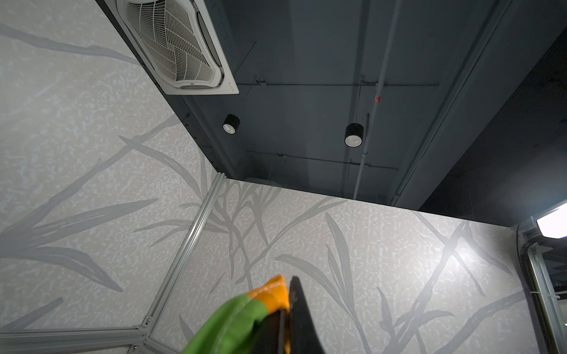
What's the depth of the spot at column 207, row 178 in this frame?
Answer: approximately 82.3 cm
What's the 3D distance the spot at column 302, row 206 to the spot at column 469, row 26?
Answer: approximately 218.1 cm
Which has the lower depth value, the spot at column 372, row 342 or the spot at column 453, row 138?
Answer: the spot at column 372, row 342
Would you say the spot at column 443, row 123 sits under 80 cm away from the camera?
Answer: no
Based on this photo, what's the distance between the spot at column 207, row 178 and the spot at column 372, row 342?
Answer: approximately 74.1 cm
